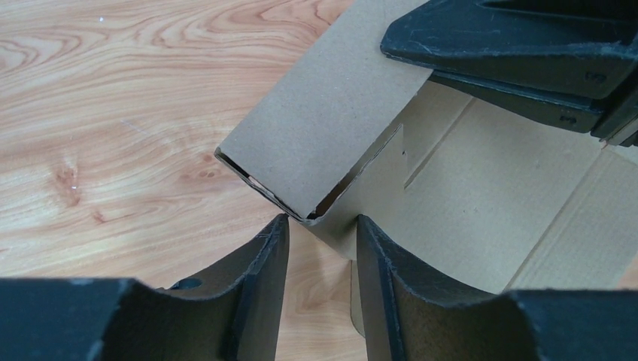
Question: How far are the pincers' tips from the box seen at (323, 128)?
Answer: 4.3cm

